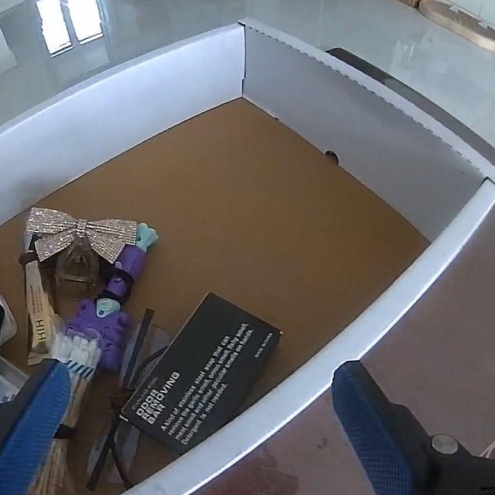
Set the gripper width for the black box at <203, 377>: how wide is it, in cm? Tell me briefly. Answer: The width of the black box at <203, 377> is 5.9 centimetres.
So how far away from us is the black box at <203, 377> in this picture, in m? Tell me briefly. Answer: The depth of the black box at <203, 377> is 0.235 metres.
